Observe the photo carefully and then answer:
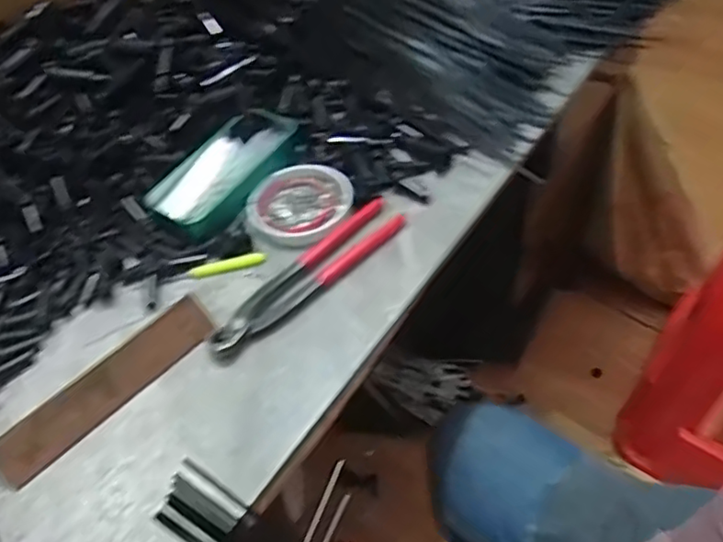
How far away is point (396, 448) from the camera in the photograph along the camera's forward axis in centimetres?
131.8

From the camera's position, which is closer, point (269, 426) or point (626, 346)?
point (269, 426)

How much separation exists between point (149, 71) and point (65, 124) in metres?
0.110

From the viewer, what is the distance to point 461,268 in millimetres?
1528

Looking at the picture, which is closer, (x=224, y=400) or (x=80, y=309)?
(x=224, y=400)

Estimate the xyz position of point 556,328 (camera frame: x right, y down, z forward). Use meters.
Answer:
(0.443, 0.131, 1.504)

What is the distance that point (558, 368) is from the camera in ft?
4.808

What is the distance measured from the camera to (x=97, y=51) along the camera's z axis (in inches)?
28.49

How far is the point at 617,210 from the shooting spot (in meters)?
1.344

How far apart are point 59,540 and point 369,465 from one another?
0.918 meters

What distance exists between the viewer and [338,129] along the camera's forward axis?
2.200ft

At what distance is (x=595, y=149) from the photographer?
3.852ft

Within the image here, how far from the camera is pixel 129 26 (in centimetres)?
76.3

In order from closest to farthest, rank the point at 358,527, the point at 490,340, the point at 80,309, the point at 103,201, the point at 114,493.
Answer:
the point at 114,493 < the point at 80,309 < the point at 103,201 < the point at 358,527 < the point at 490,340

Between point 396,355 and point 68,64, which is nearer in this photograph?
point 68,64

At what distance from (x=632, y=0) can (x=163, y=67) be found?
528mm

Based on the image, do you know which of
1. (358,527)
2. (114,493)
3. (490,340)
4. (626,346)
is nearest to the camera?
(114,493)

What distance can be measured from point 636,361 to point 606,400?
4.29 inches

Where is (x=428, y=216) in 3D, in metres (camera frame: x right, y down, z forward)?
(0.060, -0.049, 0.584)

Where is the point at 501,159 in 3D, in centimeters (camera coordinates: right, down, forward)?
(13.4, -10.8, 63.1)

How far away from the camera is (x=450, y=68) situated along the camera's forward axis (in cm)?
69.8

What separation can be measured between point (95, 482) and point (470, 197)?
395mm

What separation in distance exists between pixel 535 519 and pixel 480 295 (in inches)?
40.14
